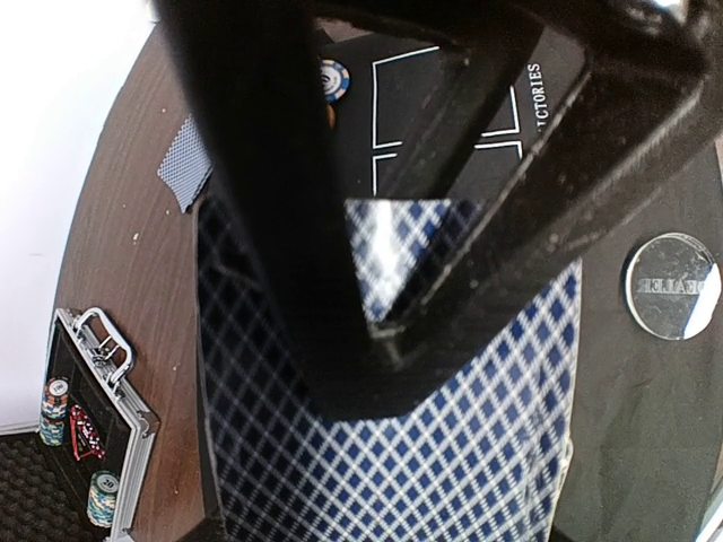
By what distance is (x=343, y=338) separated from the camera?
0.043 meters

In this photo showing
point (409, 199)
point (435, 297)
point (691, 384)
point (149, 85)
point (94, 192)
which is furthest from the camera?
point (94, 192)

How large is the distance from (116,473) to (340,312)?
1.475 feet

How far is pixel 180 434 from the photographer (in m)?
0.298

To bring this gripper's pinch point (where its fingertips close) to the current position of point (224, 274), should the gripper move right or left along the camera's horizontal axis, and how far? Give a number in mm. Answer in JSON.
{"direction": "left", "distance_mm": 22}

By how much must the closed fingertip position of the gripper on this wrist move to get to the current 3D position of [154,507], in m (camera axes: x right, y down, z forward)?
(-0.237, 0.192, 0.221)

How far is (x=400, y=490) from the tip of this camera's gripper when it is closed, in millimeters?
41

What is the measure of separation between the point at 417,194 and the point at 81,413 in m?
0.478

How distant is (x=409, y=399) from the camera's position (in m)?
0.054

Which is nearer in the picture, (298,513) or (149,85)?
(298,513)

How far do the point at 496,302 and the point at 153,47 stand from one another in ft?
1.726

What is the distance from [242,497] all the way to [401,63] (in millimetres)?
268

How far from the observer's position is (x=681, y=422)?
0.162 meters

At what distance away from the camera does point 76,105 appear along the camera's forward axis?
13.51 inches

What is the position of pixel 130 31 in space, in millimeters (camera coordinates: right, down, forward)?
(-317, -329, 352)

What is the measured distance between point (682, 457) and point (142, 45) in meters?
0.683

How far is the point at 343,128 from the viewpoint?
0.252 meters

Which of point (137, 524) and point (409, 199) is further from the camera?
point (137, 524)

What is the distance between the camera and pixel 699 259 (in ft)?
0.537

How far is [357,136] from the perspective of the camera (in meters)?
0.248

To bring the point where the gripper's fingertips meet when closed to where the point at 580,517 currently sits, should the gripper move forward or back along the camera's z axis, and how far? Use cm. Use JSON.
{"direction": "forward", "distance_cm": 8.6}

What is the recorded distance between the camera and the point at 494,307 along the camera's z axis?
0.149 feet

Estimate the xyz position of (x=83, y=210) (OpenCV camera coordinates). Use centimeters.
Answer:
(-37.3, -9.2, 38.6)

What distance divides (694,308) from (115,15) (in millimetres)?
642

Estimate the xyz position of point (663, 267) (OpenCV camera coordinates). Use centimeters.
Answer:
(16.6, -0.9, 17.3)

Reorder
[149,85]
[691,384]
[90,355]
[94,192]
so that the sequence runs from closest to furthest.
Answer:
[691,384] < [90,355] < [149,85] < [94,192]

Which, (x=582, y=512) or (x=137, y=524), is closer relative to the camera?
(x=582, y=512)
